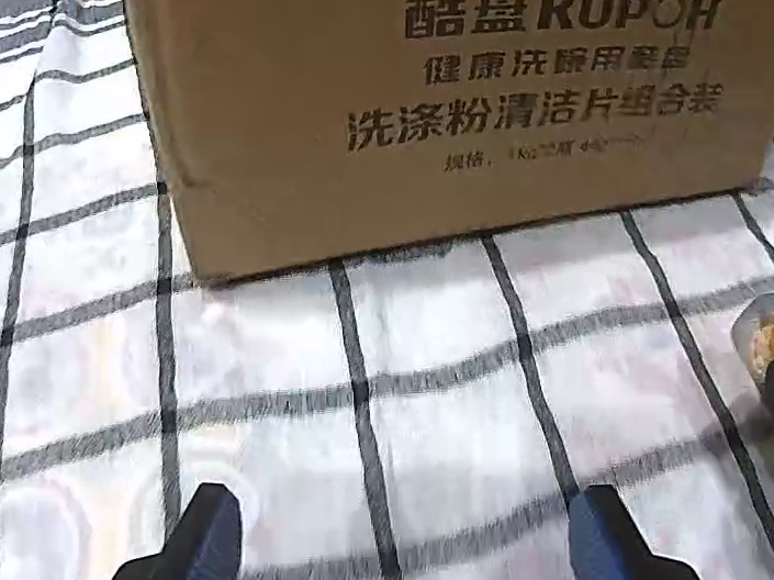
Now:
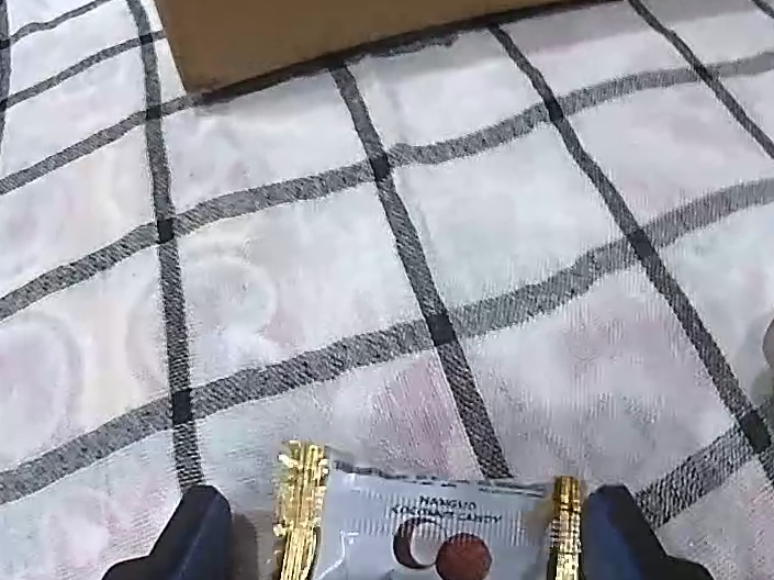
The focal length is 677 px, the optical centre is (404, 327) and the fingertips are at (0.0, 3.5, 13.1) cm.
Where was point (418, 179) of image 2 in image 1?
[391, 412]
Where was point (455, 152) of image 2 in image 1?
[428, 385]
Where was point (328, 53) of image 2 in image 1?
[330, 257]
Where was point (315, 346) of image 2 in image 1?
[286, 561]
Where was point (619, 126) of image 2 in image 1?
[582, 370]
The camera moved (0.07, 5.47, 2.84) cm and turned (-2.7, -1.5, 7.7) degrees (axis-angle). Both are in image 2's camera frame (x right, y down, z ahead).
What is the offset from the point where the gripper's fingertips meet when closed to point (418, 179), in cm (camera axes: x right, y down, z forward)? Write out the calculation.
Match in image 1: (391, 412)
Lens distortion: small
Without the rotation = (391, 412) rotated by (2.7, 1.5, -7.7) degrees = (418, 380)
Parallax in y = 380 - 179 = 201 px
Pixels from centre = 380 - 327 = 53 px
Depth = (focal length × move down - pixels from centre × move ahead) / parallax = (677 × 5.47 - 53 × 2.84) / 201 = (3703.19 - 150.52) / 201 = 3552.67 / 201 = 17.7 cm
Right of the camera = (x - centre x) × depth / focal length = (418 - 404) × 17.7 / 677 = 0.4 cm
Down from the camera = (y - centre y) × depth / focal length = (179 - 327) × 17.7 / 677 = -3.9 cm
From the fingertips = (right, down, depth) - fingertips = (0.4, -3.9, 17.7) - (0.0, 3.5, 13.1) = (0.4, -7.4, 4.6) cm
If I closed now, would that point be between the fingertips? no
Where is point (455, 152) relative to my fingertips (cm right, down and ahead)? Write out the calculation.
Match in image 1: (428, 385)
Lens distortion: small
Without the rotation = (428, 385) rotated by (2.7, 1.5, -7.7) degrees = (451, 348)
Parallax in y = 348 - 152 = 196 px
Pixels from centre = 348 - 327 = 21 px
Depth = (focal length × move down - pixels from centre × move ahead) / parallax = (677 × 5.47 - 21 × 2.84) / 196 = (3703.19 - 59.64) / 196 = 3643.55 / 196 = 18.6 cm
Right of the camera = (x - centre x) × depth / focal length = (455 - 404) × 18.6 / 677 = 1.4 cm
Down from the camera = (y - centre y) × depth / focal length = (152 - 327) × 18.6 / 677 = -4.8 cm
From the fingertips = (right, down, depth) - fingertips = (1.4, -4.8, 18.6) - (0.0, 3.5, 13.1) = (1.4, -8.3, 5.5) cm
If I closed now, would that point be between the fingertips? no
